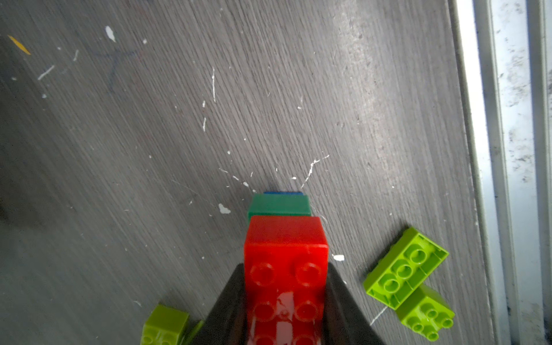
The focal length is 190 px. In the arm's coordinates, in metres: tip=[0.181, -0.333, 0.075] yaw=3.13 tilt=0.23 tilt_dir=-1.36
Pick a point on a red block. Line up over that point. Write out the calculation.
Red block: at (284, 232)
Going straight down, the gripper lands at: (281, 275)
Offset right in the picture ≈ 0.003 m
Offset up in the picture ≈ 0.030 m
Picture right, in the arm's axes = (cos(yaw), sin(yaw)) = (cos(3.13), sin(3.13)) = (-1.000, 0.012)
Picture up, in the arm's axes = (-sin(yaw), cos(yaw)) = (-0.012, -1.000)
Move = offset right × picture right + offset up × picture up = 0.003 × (-1.000, 0.012) + 0.030 × (-0.012, -1.000) = (-0.003, -0.030) m
New position = tip + move = (0.181, -0.333) + (-0.003, -0.030) = (0.178, -0.363) m
Length of the move = √((-0.003)² + (-0.030)²) = 0.030 m
Lined up already (within 0.02 m)? 0.030 ≥ 0.02, so no
